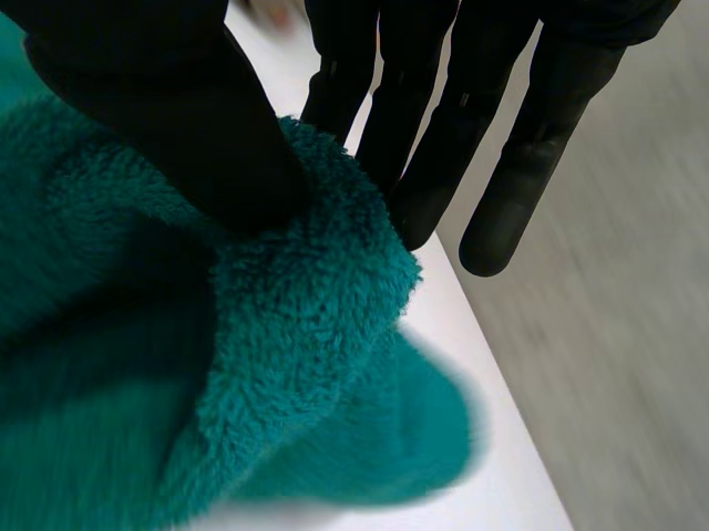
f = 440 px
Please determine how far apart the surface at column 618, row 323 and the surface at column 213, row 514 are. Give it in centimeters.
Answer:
57.9 cm
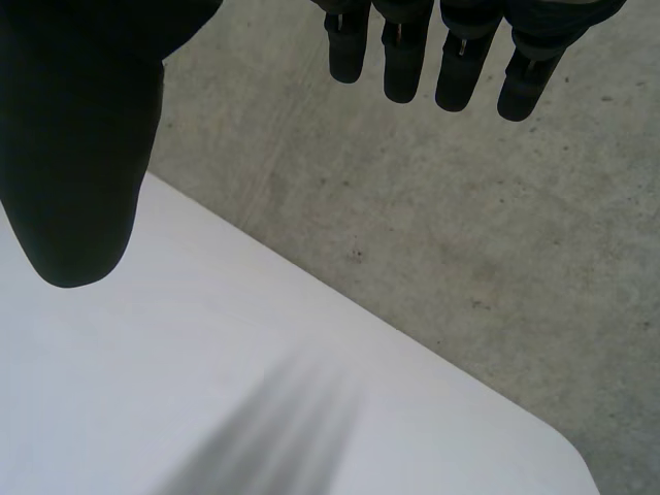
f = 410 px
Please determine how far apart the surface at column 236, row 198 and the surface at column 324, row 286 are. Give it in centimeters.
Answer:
22.3 cm
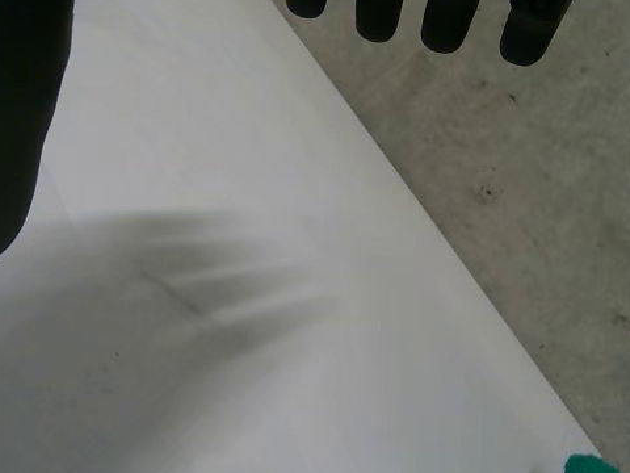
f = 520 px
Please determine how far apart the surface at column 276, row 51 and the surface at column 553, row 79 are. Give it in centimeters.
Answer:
32.6 cm
